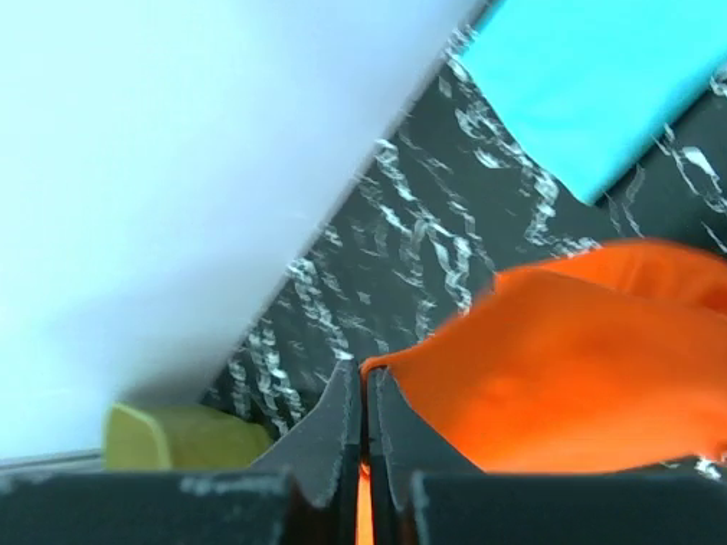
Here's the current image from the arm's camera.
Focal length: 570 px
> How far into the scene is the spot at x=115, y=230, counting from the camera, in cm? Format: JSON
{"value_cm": 63.0}
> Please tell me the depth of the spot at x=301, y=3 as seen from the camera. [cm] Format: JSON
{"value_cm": 51.0}
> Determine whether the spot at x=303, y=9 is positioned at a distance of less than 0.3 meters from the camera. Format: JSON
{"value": false}
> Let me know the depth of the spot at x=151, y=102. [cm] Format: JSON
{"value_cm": 52.7}
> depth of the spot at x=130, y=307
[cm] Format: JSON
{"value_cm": 74.1}
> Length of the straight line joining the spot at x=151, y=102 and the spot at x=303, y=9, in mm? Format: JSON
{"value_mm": 162}
